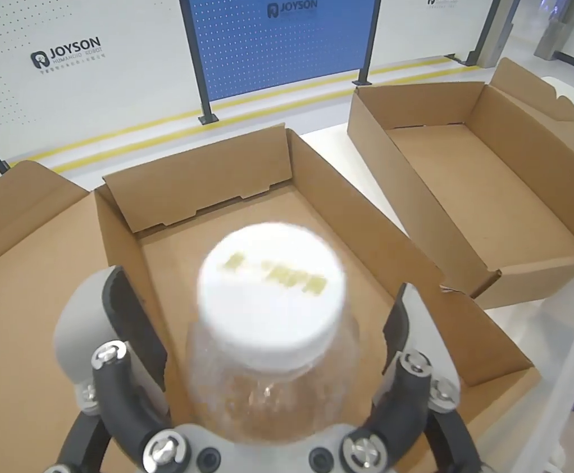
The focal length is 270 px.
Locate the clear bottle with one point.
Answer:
(270, 356)

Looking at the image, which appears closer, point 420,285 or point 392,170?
point 420,285

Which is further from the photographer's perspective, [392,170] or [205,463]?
[392,170]

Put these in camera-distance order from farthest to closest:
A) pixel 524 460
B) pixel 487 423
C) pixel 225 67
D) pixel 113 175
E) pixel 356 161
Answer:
pixel 225 67
pixel 356 161
pixel 113 175
pixel 524 460
pixel 487 423

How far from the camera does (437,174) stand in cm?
38.4

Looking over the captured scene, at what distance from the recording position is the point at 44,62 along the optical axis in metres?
1.51

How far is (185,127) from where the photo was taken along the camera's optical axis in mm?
2114

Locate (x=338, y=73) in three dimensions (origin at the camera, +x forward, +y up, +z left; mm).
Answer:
(2548, 1434, -448)

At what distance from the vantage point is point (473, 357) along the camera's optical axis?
0.19m

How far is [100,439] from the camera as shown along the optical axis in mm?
67

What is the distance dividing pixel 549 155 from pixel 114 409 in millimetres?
491

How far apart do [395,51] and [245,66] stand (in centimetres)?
143.9

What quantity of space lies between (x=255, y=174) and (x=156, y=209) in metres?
0.12

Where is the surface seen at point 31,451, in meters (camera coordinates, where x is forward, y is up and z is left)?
(0.124, -0.127, 0.154)

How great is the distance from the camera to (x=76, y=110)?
175.6 centimetres

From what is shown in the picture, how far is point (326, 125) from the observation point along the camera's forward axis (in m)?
2.12

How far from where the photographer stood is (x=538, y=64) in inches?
125.71

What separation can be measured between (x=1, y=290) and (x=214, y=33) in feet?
7.27
